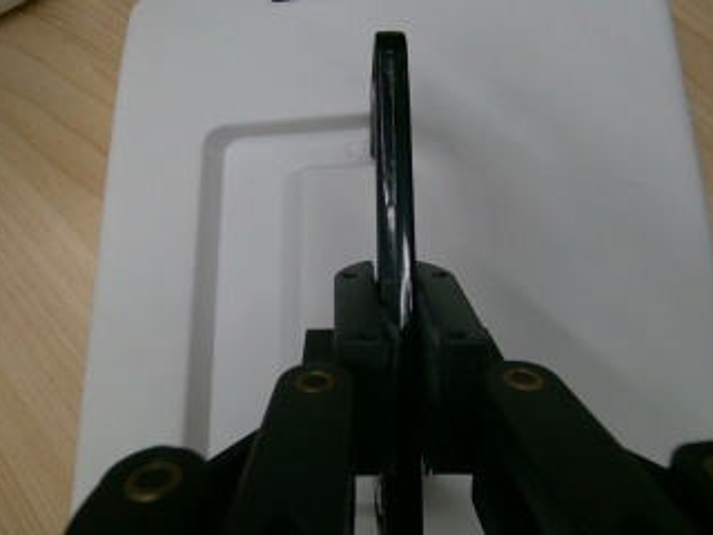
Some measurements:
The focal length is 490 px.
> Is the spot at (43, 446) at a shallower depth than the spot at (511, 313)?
No.
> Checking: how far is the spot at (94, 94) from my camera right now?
192 millimetres.
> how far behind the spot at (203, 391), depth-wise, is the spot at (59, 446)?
26 millimetres.
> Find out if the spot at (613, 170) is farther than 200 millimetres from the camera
No.
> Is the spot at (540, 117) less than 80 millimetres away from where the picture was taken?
No.
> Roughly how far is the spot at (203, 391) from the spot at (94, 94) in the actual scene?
131 millimetres.
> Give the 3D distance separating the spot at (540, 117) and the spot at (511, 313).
67 millimetres.
